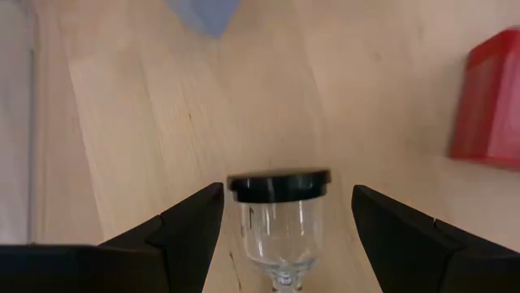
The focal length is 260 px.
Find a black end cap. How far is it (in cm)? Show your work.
Position in the image: (279, 186)
Edges: (228, 188), (327, 185)
Size in pixels = √((327 − 228)² + (188 − 185)²) = 99 px
Physical size ≈ 4.0 cm
Depth = focal length × physical size ÷ size in pixels = 260 × 4.0 ÷ 99 = 10.5 cm
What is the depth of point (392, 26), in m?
0.136
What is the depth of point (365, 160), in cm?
13.6
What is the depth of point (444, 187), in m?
0.130
